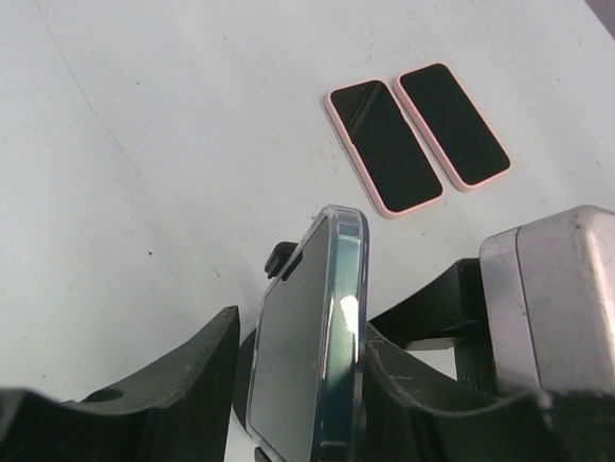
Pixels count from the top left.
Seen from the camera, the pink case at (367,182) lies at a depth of 40.7 centimeters.
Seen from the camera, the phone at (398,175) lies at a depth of 41.3 centimeters.
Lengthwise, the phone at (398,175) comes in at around 15.0 centimeters.
